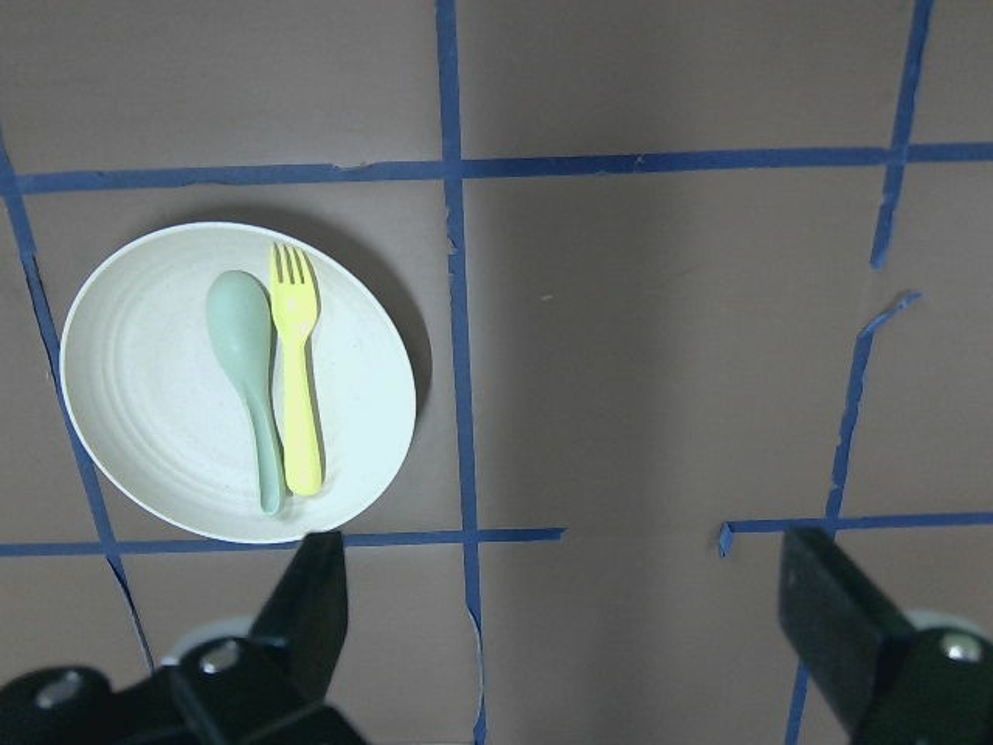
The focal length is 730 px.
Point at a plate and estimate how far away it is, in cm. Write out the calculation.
Location: (157, 412)
Edges: (62, 382), (413, 382)
Apparent span = 413 - 62 = 351 px
Physical span ≈ 19.4 cm
Distance = focal length × physical span / apparent span = 730 × 19.4 / 351 = 40.3 cm
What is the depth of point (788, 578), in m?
0.14
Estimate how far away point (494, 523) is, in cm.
47.6
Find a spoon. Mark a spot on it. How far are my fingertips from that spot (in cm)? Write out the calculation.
Where the fingertips would meet: at (561, 546), depth ≈ 15.9 cm
Spoon: at (239, 322), depth ≈ 41.4 cm
Forward = object depth - fingertip depth = 41.4 - 15.9 = 25.5 cm
Right of the fingertips ≈ -16.5 cm
Down from the fingertips ≈ -6.6 cm
Straight-line distance = √(forward² + right² + down²) = √(25.5² + (-16.5)² + (-6.6)²) = 31.1 cm
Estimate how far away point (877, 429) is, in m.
0.45
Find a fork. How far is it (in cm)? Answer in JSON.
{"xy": [290, 272], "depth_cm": 39.7}
